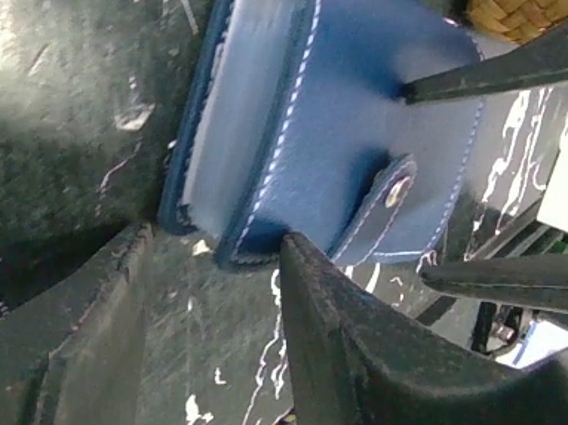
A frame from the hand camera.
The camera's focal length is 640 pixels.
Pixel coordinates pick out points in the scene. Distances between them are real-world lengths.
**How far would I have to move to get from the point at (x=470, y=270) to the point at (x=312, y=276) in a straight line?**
0.064 m

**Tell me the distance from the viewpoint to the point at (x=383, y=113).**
0.159 m

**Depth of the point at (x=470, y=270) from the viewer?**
0.162 m

